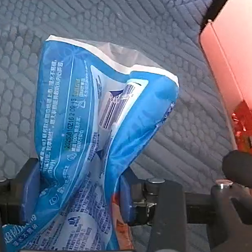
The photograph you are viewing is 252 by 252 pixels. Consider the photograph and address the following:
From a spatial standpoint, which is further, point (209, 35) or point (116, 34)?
point (209, 35)

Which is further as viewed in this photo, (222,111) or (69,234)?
(222,111)

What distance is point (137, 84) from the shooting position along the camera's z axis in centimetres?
14.7

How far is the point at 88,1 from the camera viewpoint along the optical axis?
14.29 inches

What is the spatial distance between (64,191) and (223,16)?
1.128ft

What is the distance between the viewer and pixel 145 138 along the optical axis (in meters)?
0.144

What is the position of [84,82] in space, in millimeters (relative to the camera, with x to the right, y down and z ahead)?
(-20, -21, 147)

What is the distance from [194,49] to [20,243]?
351 millimetres

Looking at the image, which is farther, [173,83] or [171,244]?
[173,83]

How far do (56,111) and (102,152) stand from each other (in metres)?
0.031

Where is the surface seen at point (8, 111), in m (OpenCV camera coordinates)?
(-0.099, -0.012, 0.249)

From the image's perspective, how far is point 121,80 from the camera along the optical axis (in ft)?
0.490

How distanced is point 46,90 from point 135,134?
0.163 ft

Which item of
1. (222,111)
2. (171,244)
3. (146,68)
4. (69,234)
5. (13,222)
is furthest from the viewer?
(222,111)

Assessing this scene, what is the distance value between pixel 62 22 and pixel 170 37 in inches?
5.80

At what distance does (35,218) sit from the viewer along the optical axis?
130 millimetres

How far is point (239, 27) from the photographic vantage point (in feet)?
1.169

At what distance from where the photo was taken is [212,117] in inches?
13.83

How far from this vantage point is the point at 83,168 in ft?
0.463

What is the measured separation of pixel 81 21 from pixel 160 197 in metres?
0.299

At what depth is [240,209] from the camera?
3.52 inches

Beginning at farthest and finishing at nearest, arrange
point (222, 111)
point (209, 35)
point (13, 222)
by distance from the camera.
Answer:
point (209, 35), point (222, 111), point (13, 222)

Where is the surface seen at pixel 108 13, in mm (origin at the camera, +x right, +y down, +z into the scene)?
(-20, -140, 369)
